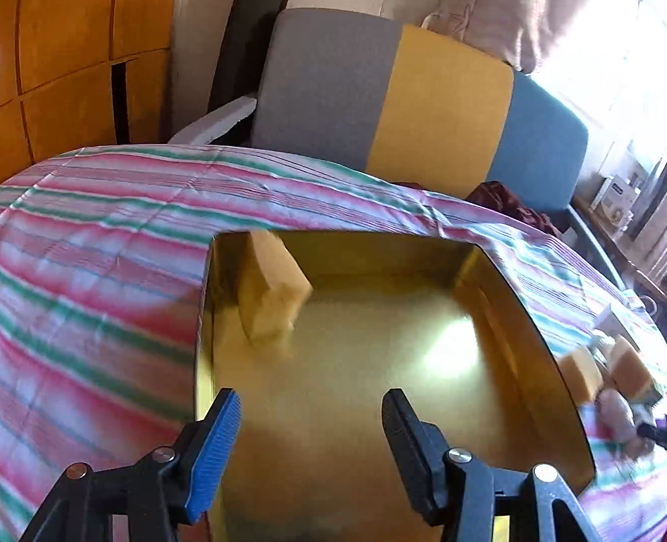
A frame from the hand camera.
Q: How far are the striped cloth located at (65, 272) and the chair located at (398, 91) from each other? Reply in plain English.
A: About 90.8 cm.
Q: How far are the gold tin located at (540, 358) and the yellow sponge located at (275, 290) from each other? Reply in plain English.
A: About 23.8 cm.
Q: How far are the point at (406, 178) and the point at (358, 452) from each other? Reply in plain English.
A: About 87.6 cm.
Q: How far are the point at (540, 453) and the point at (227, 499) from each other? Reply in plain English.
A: About 26.7 cm.
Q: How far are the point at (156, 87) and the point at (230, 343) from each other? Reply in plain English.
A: About 122.6 cm.
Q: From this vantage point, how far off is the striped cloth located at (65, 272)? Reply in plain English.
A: About 24.0 cm from the camera.
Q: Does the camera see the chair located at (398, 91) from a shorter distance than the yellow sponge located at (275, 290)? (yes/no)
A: No.
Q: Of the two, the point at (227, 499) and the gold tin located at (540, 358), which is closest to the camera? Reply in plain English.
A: The point at (227, 499) sits closer.
